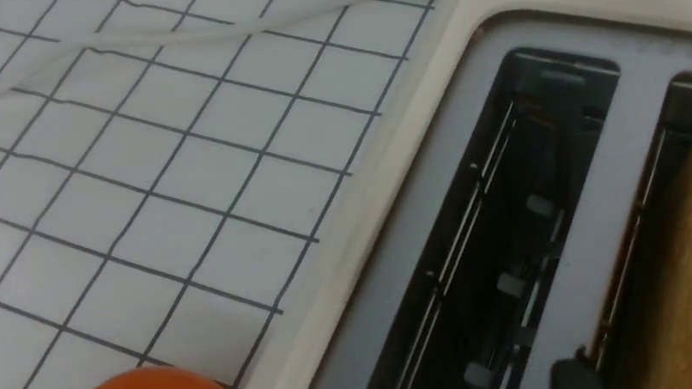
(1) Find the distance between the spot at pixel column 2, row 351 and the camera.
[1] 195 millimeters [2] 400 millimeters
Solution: [2] 400 millimeters
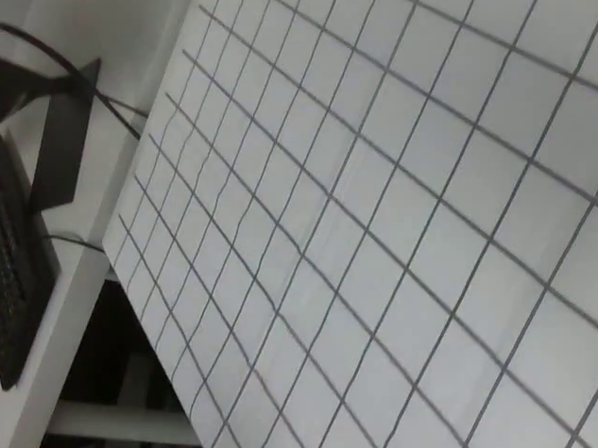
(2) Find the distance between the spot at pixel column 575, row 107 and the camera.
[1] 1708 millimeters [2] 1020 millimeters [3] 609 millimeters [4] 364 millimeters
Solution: [4] 364 millimeters
